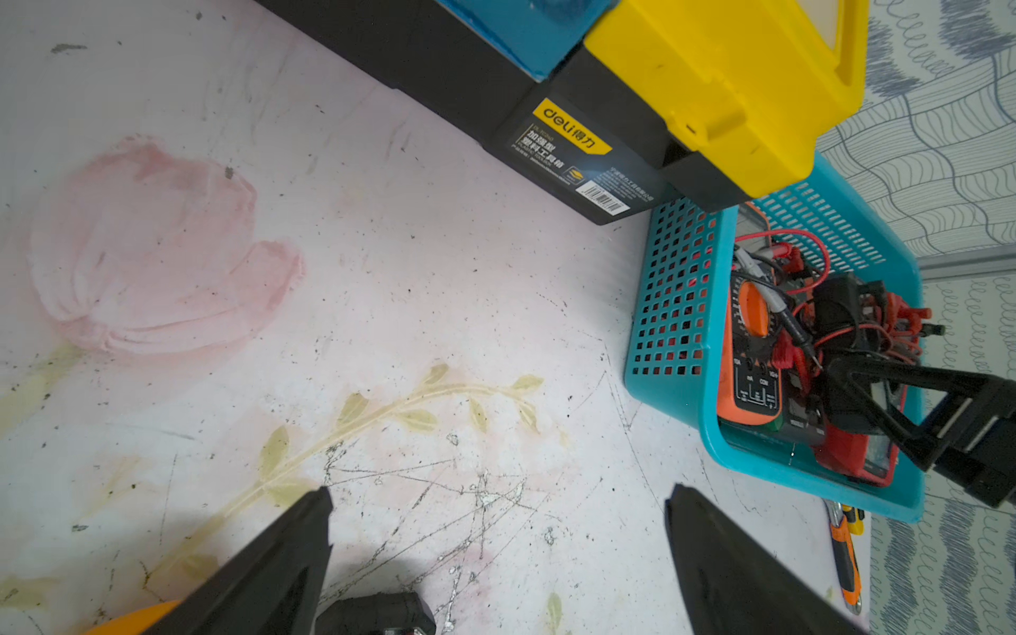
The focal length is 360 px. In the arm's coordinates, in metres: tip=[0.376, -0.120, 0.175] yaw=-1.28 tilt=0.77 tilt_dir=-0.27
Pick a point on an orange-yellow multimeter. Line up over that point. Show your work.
Orange-yellow multimeter: at (749, 404)
Going straight down, the gripper lands at: (392, 430)
Error right in the image ≈ 0.233 m
Error up in the image ≈ 0.013 m
Image right, in the arm's axes = (cos(yaw), sin(yaw)) = (cos(-1.28), sin(-1.28)) = (0.287, -0.958)
Image up, in the arm's axes = (-sin(yaw), cos(yaw)) = (0.958, 0.287)
Move = error right · image right + error up · image up = 0.233 · (0.287, -0.958) + 0.013 · (0.958, 0.287) = (0.079, -0.219) m
Target = tip + move = (0.376, -0.120) + (0.079, -0.219) = (0.455, -0.339) m
Length of the move = √(0.079² + (-0.219)²) = 0.233 m
Lined up already (within 0.02 m)? 0.233 ≥ 0.02, so no
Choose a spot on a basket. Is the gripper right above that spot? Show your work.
Basket: at (672, 371)
Going straight down, the gripper lands at: (392, 430)
Error right in the image ≈ 0.185 m
Error up in the image ≈ 0.035 m
Image right, in the arm's axes = (cos(yaw), sin(yaw)) = (cos(-1.28), sin(-1.28)) = (0.287, -0.958)
Image up, in the arm's axes = (-sin(yaw), cos(yaw)) = (0.958, 0.287)
Move = error right · image right + error up · image up = 0.185 · (0.287, -0.958) + 0.035 · (0.958, 0.287) = (0.087, -0.167) m
Target = tip + move = (0.376, -0.120) + (0.087, -0.167) = (0.463, -0.287) m
Length of the move = √(0.087² + (-0.167)²) = 0.188 m
Lined up (within 0.02 m)? 0.188 ≥ 0.02, so no
